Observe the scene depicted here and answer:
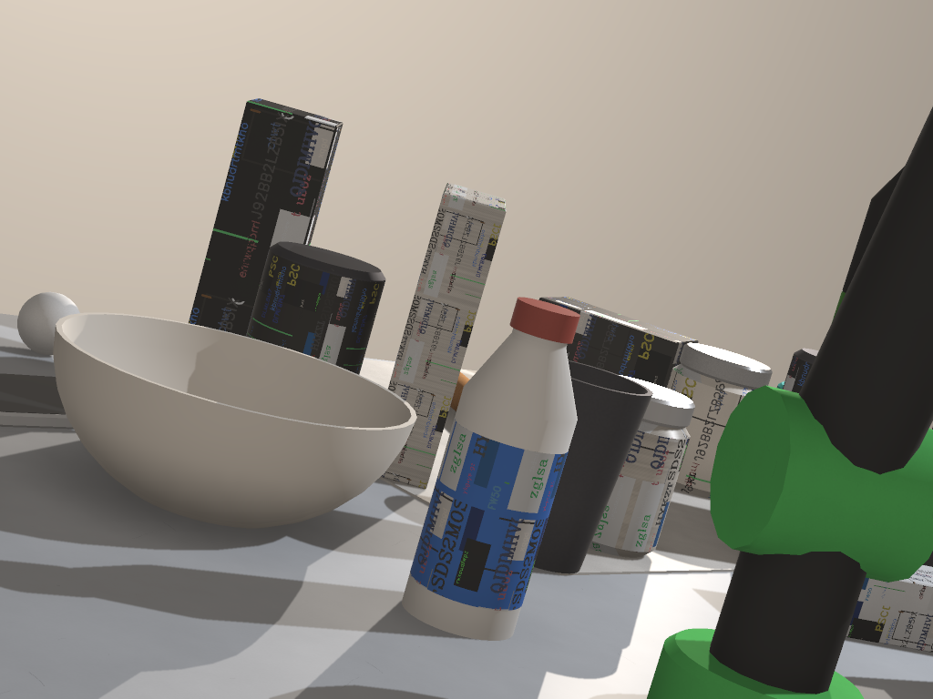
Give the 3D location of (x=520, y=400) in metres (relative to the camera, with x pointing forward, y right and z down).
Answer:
(0.824, 0.024, 0.023)

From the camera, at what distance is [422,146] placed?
17.149 ft

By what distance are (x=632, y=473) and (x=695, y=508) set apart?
0.221 meters

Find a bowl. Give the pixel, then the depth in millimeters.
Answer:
[217,440], 844 millimeters

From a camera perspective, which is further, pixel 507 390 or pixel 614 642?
pixel 614 642

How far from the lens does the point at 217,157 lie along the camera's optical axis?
494.2cm

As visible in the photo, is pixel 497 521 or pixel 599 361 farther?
pixel 599 361

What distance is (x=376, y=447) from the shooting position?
88.6cm

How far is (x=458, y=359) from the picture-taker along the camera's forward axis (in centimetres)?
107.6

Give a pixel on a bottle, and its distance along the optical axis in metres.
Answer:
(497, 481), 0.827 metres

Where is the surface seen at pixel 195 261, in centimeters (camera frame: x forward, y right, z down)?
(499.5, -73.7, -23.9)

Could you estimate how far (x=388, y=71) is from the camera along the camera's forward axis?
511.3 centimetres

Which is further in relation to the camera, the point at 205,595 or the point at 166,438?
the point at 166,438

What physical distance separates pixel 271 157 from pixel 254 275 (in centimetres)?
8.0

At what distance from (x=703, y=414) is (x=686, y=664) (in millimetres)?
519

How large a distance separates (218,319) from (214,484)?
392 mm

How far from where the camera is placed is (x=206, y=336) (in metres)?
1.013

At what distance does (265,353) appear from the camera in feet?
3.342

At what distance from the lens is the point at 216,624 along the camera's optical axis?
761 millimetres
